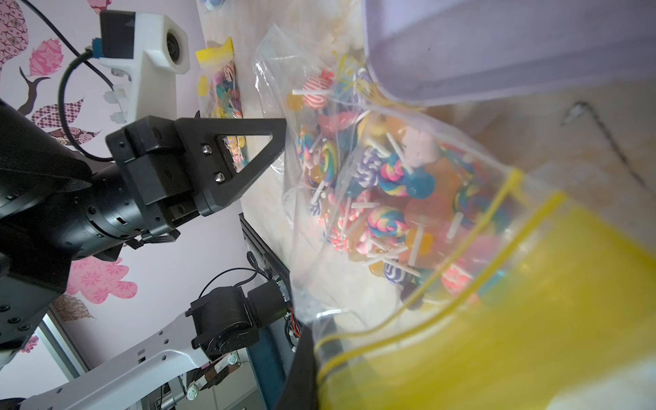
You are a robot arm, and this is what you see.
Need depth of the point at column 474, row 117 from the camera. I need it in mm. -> 105 mm
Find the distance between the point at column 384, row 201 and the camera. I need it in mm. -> 153 mm
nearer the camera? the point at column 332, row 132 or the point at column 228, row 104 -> The point at column 332, row 132
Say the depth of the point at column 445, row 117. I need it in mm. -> 115 mm
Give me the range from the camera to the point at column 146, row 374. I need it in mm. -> 298 mm
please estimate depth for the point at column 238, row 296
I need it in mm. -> 378 mm
